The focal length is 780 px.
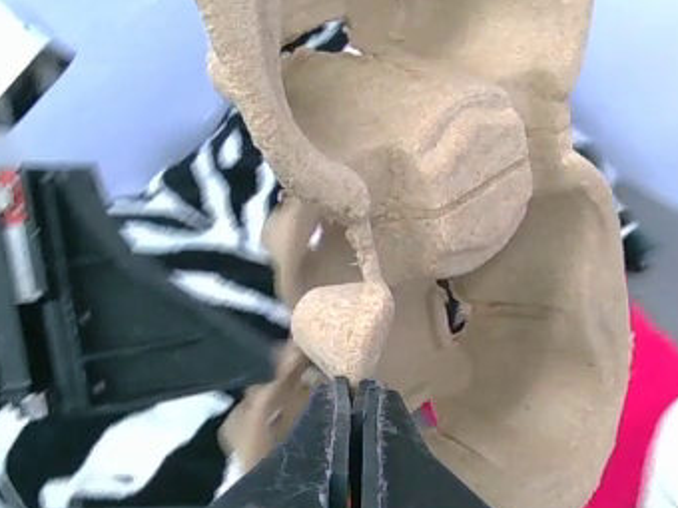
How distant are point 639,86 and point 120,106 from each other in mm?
496

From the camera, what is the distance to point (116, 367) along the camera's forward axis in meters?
0.32

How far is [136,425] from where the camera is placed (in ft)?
2.00

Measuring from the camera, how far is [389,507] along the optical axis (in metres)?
0.09

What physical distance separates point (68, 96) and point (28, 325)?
464 millimetres

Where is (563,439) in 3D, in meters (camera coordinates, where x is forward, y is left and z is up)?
(0.197, -0.058, -0.048)

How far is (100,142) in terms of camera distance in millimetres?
763

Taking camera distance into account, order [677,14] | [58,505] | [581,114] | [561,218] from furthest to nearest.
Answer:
[581,114], [677,14], [58,505], [561,218]

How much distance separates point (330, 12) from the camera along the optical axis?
0.589ft

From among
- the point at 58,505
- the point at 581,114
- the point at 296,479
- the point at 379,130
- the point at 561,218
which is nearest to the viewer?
the point at 296,479

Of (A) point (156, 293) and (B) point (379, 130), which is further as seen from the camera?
(A) point (156, 293)

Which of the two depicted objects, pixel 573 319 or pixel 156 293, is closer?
pixel 573 319

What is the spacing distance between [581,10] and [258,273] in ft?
1.61

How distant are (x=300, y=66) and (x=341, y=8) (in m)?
0.02

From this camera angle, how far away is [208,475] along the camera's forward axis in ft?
1.93

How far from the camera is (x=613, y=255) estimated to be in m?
0.20

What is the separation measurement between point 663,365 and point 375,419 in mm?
618

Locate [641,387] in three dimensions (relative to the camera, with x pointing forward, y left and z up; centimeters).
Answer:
(65.9, -26.2, -11.6)

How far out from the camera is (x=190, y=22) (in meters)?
0.76

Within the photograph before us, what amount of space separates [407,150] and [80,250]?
0.19 m

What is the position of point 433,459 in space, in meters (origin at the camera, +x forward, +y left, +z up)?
(0.102, -0.013, -0.027)

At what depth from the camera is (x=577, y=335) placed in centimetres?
19.7
